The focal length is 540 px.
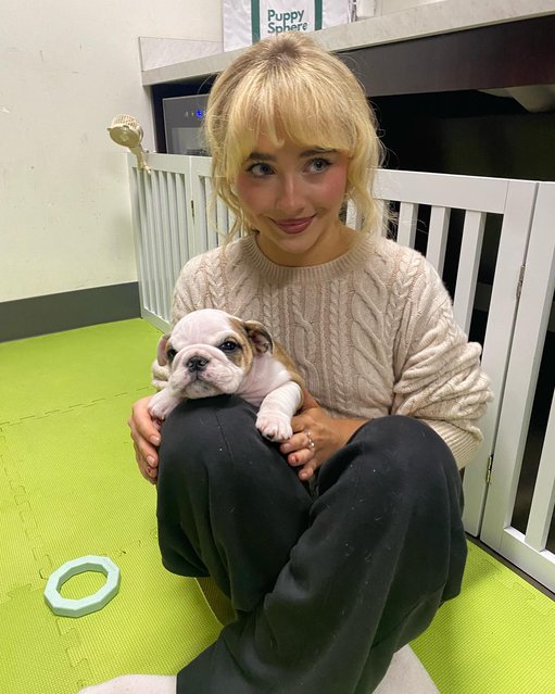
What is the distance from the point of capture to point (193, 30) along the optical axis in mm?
2254

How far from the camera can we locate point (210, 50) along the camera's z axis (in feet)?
7.62

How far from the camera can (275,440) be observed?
0.70m

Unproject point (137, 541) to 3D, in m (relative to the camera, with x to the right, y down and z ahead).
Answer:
(-0.29, 0.40, 1.12)

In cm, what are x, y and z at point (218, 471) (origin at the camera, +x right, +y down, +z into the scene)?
(-7, 16, 69)

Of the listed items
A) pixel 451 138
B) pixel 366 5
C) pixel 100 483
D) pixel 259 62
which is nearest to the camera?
pixel 259 62

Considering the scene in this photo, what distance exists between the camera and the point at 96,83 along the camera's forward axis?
6.70 ft

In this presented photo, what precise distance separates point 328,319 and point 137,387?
1.05m

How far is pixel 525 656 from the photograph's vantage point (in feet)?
2.83

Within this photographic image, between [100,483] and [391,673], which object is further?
[100,483]

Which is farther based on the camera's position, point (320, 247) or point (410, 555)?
point (320, 247)

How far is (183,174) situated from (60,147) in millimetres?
565

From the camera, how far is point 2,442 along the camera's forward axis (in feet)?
4.78

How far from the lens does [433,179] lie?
1.01 metres

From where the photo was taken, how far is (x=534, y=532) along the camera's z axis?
1.00 metres

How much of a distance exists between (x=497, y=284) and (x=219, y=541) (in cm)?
64

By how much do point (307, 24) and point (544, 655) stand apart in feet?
7.25

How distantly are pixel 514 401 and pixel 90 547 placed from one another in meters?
0.87

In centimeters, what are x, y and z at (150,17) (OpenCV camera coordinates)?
(-49, -127, 210)

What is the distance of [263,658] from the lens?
680mm

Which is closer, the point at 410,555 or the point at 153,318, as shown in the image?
the point at 410,555

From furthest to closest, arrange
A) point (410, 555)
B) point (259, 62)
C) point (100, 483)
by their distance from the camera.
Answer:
point (100, 483) > point (259, 62) > point (410, 555)

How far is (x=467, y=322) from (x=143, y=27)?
5.91ft
